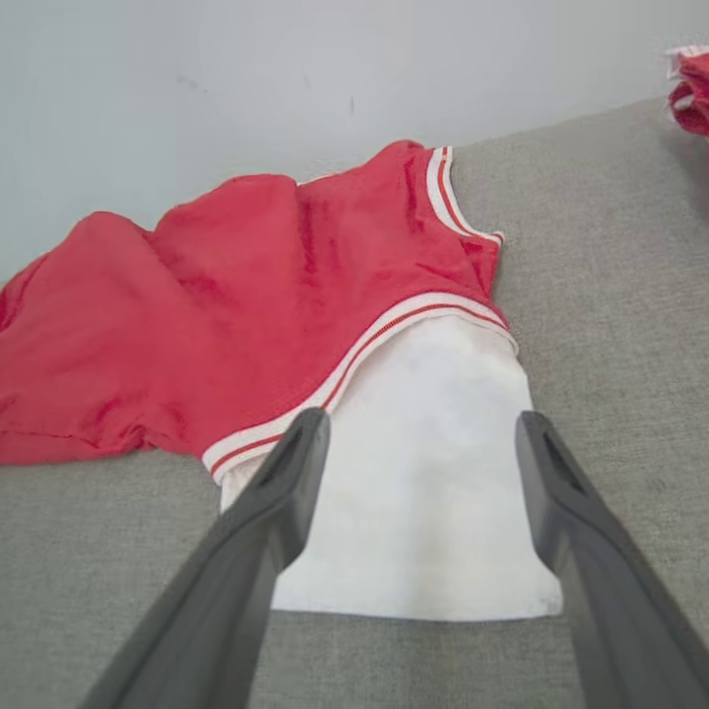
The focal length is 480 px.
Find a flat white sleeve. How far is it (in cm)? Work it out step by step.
Location: (418, 511)
Edges: (416, 620), (436, 315)
Apparent size = sqrt((436 - 416)^2 + (620 - 315)^2) = 306 px
Real size ≈ 10.8 cm
Distance = focal length * real size / apparent size = 480 * 10.8 / 306 = 16.9 cm
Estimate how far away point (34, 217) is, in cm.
63.4
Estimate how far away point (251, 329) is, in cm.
25.4
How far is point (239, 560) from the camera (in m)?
0.070
